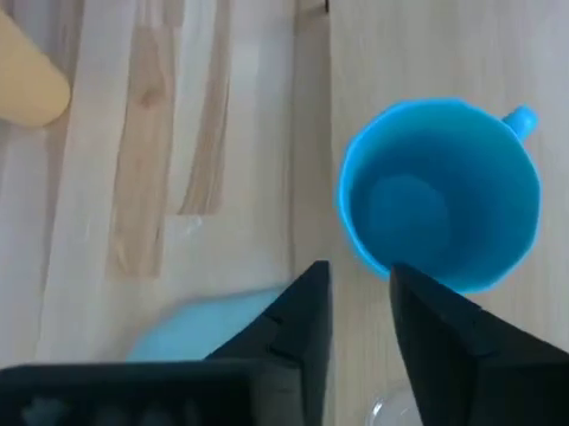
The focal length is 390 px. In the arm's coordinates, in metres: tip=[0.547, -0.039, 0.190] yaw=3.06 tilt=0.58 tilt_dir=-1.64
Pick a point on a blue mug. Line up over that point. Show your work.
Blue mug: pixel (438, 191)
Where the gripper would land: (350, 289)
Error right in the picture: about 0.055 m
Error up in the picture: about 0.061 m
Picture right, in the arm's axes = (cos(yaw), sin(yaw)) = (cos(3.06), sin(3.06)) = (-0.997, 0.082)
Picture up, in the arm's axes = (-sin(yaw), cos(yaw)) = (-0.082, -0.997)
Move = error right * picture right + error up * picture up = 0.055 * (-0.997, 0.082) + 0.061 * (-0.082, -0.997) = (-0.060, -0.056) m
New position = tip + move = (0.547, -0.039) + (-0.060, -0.056) = (0.487, -0.095) m
Distance to move = sqrt((-0.060)^2 + (-0.056)^2) = 0.082 m
Lined up already (within 0.02 m)? 0.082 >= 0.02, so no
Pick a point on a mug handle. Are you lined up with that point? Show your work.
Mug handle: pixel (519, 120)
Where the gripper would land: (350, 289)
Error right in the picture: about 0.080 m
Error up in the picture: about 0.079 m
Picture right, in the arm's axes = (cos(yaw), sin(yaw)) = (cos(3.06), sin(3.06)) = (-0.997, 0.082)
Picture up, in the arm's axes = (-sin(yaw), cos(yaw)) = (-0.082, -0.997)
Move = error right * picture right + error up * picture up = 0.080 * (-0.997, 0.082) + 0.079 * (-0.082, -0.997) = (-0.086, -0.072) m
New position = tip + move = (0.547, -0.039) + (-0.086, -0.072) = (0.461, -0.111) m
Distance to move = sqrt((-0.086)^2 + (-0.072)^2) = 0.112 m
Lined up (within 0.02 m)? 0.112 >= 0.02, so no
